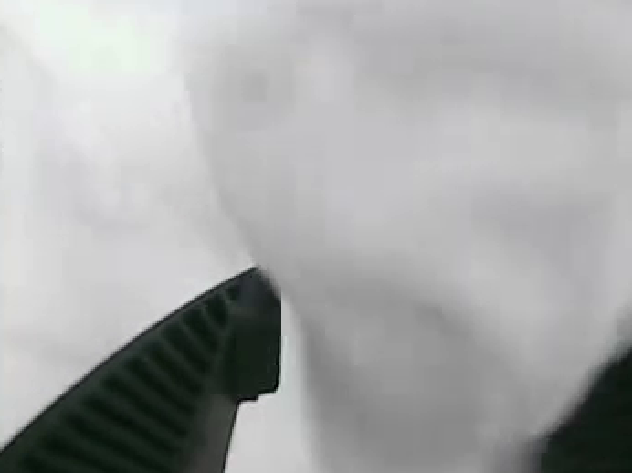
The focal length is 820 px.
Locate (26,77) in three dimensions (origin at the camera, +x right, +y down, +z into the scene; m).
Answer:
(-0.051, -0.028, 0.146)

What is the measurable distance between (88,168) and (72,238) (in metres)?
0.014

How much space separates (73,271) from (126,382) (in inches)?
2.26

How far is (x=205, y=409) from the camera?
104mm

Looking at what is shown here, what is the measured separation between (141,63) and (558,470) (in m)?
0.093

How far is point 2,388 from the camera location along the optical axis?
175mm

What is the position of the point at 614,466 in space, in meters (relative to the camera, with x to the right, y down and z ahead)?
(0.032, 0.025, 0.090)

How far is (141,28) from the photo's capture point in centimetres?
13.9

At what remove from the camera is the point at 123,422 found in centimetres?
9.9

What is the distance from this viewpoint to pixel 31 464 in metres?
0.090

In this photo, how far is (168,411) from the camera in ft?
0.335

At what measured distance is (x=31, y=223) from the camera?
0.510ft

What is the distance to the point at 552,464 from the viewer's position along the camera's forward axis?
91mm

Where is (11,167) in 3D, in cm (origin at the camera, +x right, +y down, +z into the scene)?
(-5.7, -1.3, 15.6)

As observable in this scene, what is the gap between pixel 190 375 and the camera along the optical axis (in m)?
0.109
